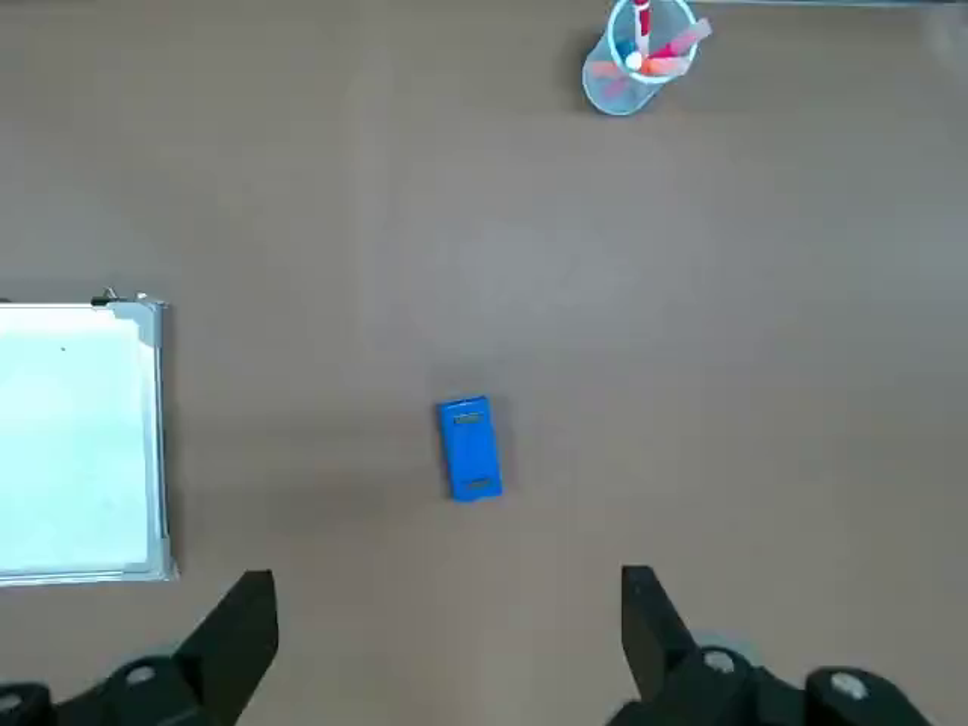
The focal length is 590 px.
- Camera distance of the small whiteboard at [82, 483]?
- 61.2 centimeters.
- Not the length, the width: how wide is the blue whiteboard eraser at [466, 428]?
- 5.5 centimeters.
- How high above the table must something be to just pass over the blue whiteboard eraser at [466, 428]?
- 3.4 centimeters.
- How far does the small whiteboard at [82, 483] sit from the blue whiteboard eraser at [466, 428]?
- 40.9 centimeters.
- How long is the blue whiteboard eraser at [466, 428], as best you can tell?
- 10.8 centimeters.
